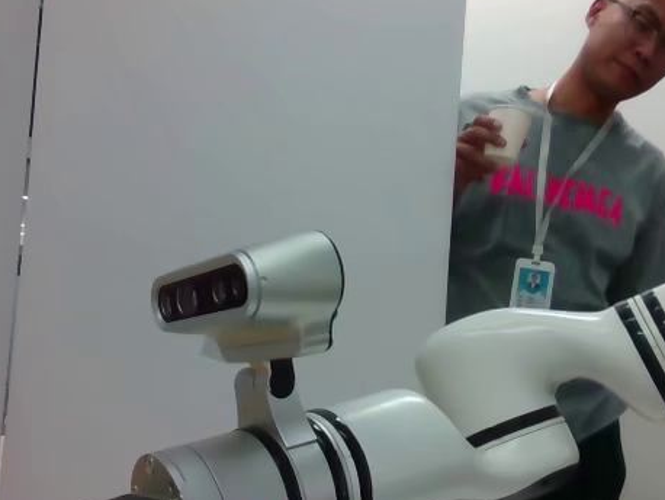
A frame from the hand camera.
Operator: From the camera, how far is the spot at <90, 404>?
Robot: 79.7 cm.
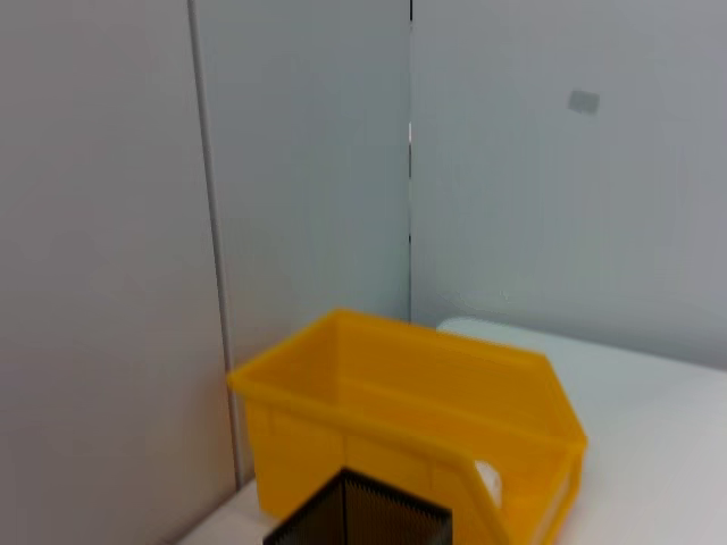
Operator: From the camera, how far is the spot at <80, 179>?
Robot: 39.3 cm.
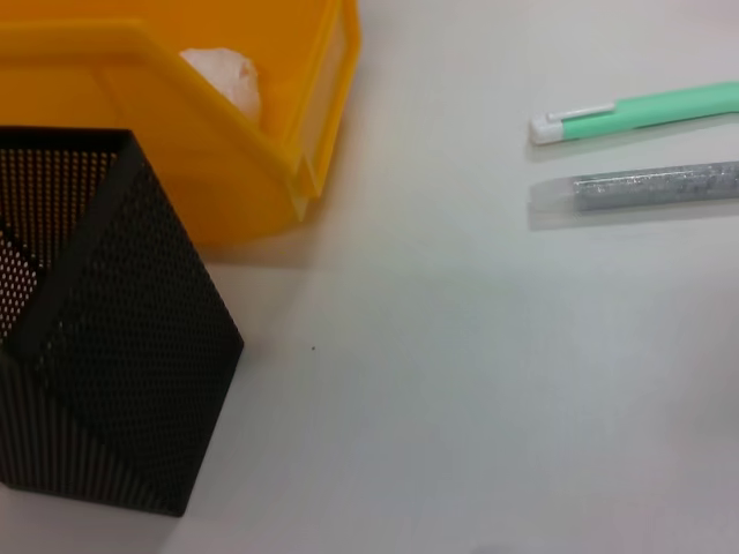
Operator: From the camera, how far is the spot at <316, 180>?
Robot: 28.1 cm.
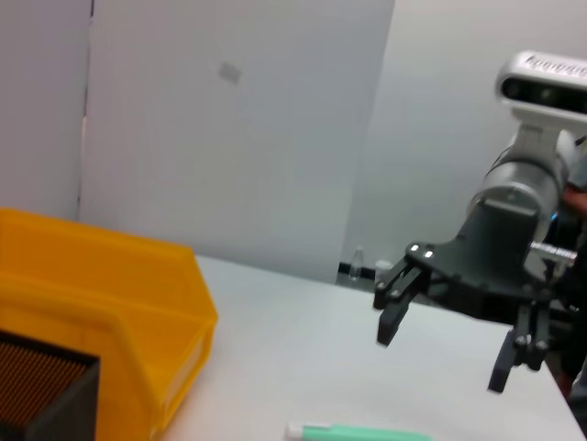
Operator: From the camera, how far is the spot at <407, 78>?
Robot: 243.2 cm.
